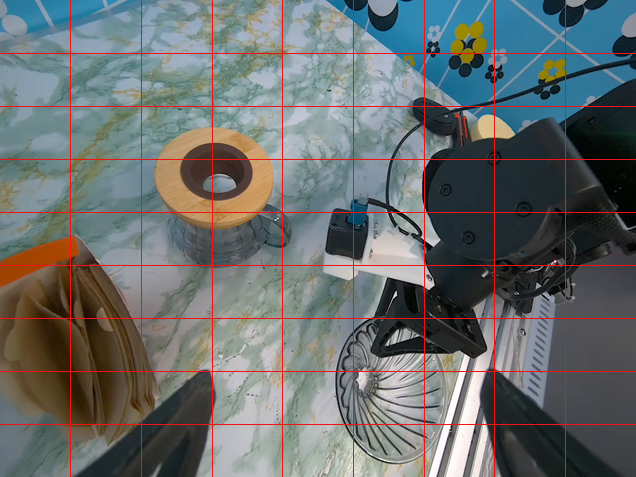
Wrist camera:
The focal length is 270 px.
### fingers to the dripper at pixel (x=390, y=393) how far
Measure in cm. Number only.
24.4

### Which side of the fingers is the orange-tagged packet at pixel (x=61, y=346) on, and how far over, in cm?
left 19.8

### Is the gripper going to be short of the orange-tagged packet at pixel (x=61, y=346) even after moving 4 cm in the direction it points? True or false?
true

